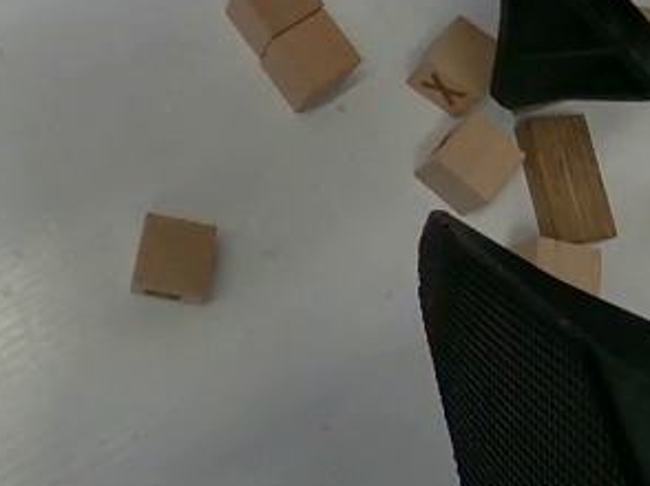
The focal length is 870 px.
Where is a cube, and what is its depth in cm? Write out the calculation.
Location: (474, 162)
Edge pixels: (443, 197), (504, 130)
Size in the image = sqrt((504 - 443)^2 + (197 - 130)^2) = 91 px
Physical size: about 4.0 cm
Distance = focal length * physical size / size in the image = 870 * 4.0 / 91 = 38.2 cm
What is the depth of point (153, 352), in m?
0.365
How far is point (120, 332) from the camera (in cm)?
36.6
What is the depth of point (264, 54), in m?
0.402
